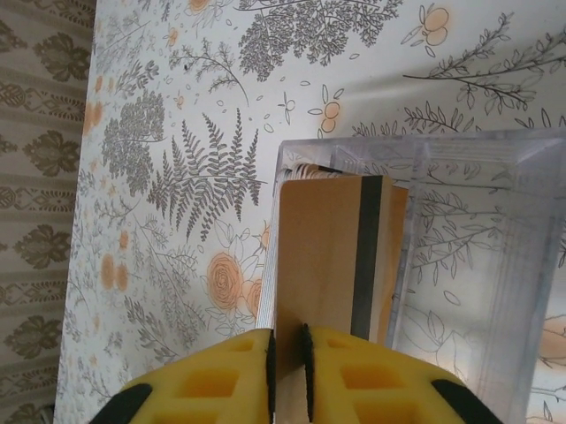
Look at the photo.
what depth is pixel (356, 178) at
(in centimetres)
10.0 cm
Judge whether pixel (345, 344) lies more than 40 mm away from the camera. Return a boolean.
True
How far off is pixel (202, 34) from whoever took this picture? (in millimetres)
276 mm
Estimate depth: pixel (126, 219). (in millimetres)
361 mm
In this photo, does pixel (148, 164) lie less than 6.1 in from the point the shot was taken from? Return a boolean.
False
